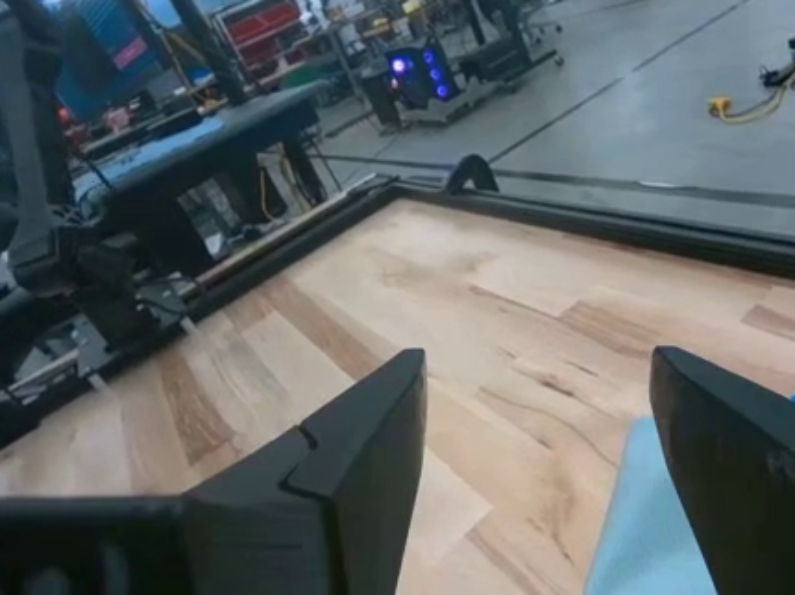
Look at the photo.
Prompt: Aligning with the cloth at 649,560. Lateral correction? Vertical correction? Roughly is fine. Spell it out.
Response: Six centimetres right, fourteen centimetres down

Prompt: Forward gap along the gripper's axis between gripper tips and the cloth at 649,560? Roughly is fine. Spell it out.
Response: Nine centimetres

